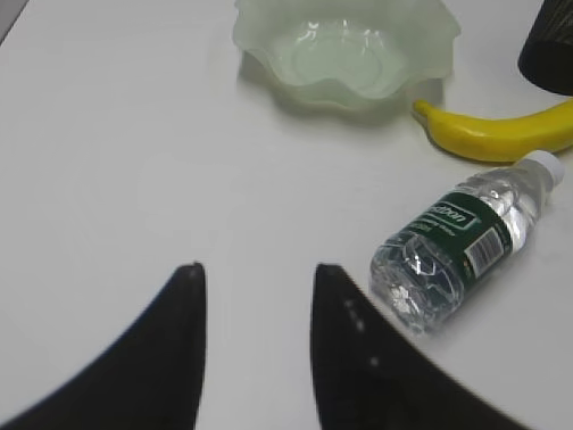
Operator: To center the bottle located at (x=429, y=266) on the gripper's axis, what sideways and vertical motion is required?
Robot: Right 0.102 m / down 0.101 m.
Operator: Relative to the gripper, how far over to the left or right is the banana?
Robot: Right 0.258 m.
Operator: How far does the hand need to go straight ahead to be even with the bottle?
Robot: 0.180 m.
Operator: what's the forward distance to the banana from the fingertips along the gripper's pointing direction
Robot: 0.351 m.
